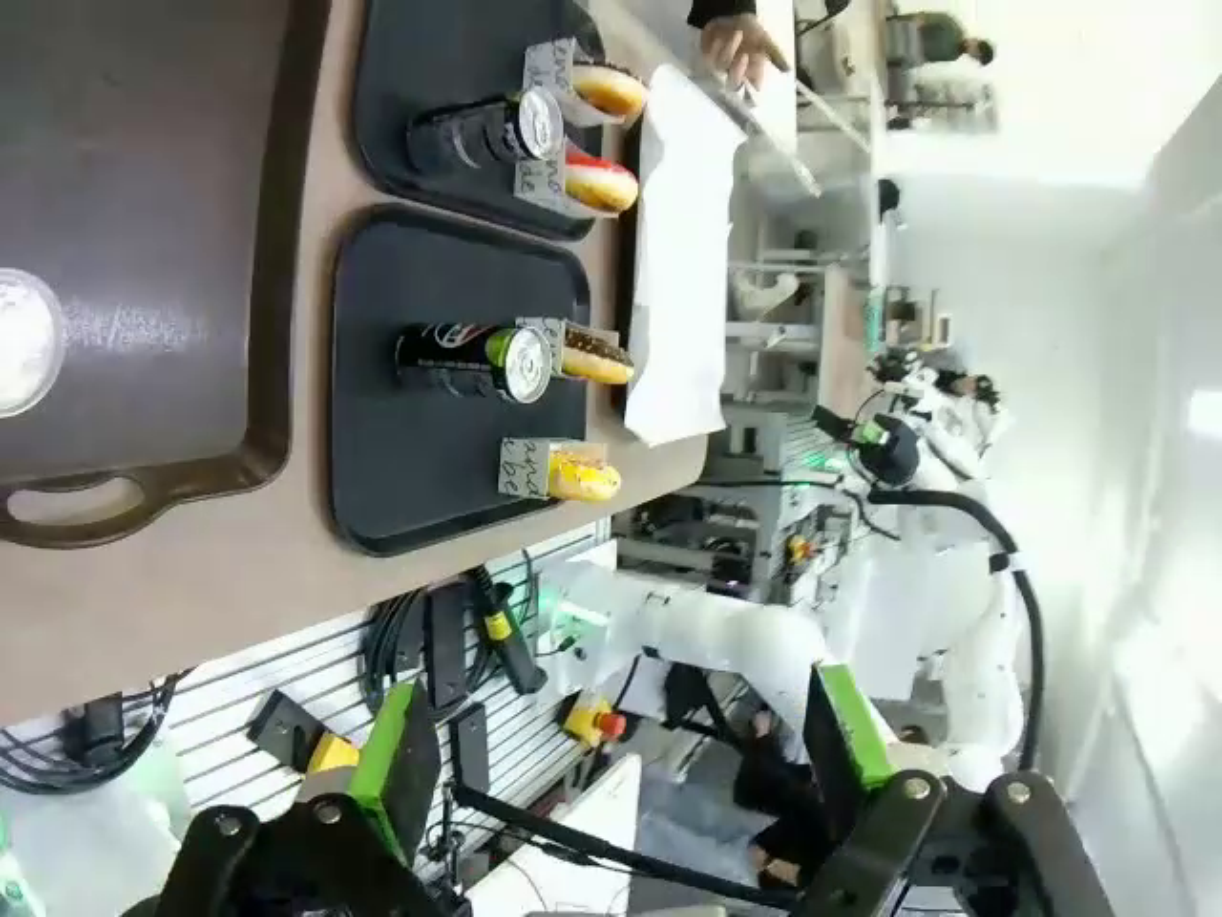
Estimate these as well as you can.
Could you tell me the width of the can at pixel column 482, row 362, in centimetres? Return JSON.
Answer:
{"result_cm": 4.7}
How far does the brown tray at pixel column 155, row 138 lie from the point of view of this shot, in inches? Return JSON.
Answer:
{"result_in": 11.8}
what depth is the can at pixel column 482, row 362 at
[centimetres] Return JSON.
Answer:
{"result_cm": 44.5}
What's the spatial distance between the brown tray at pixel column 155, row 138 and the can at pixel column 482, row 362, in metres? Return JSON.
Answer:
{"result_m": 0.255}
